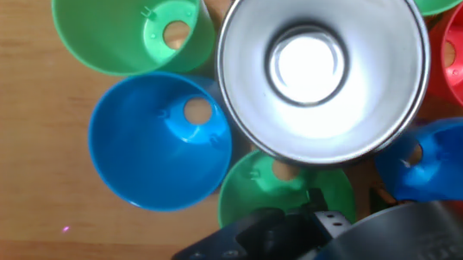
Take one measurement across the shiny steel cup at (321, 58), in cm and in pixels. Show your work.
Physical size ~ 9.1 cm
Edge pixels: (218, 73), (428, 43)
Apparent size = sqrt((428 - 218)**2 + (73 - 43)**2) = 212 px
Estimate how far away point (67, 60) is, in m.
0.299
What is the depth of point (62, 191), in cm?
31.0
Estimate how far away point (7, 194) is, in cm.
31.1
